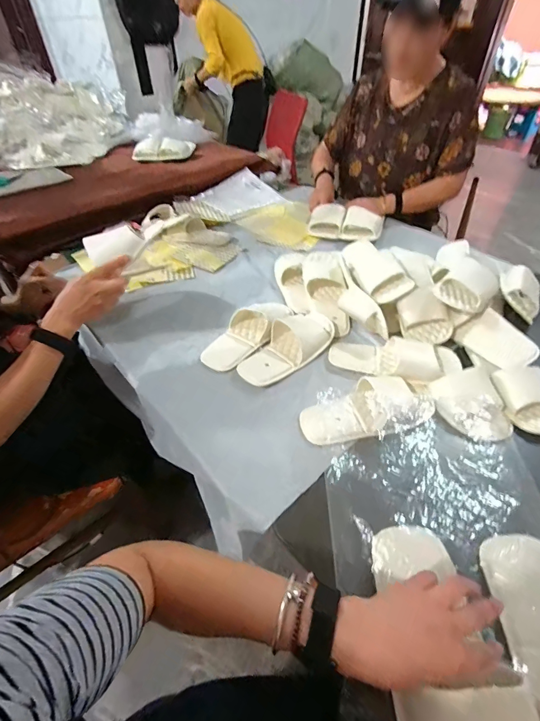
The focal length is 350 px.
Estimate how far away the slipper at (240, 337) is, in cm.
72.3
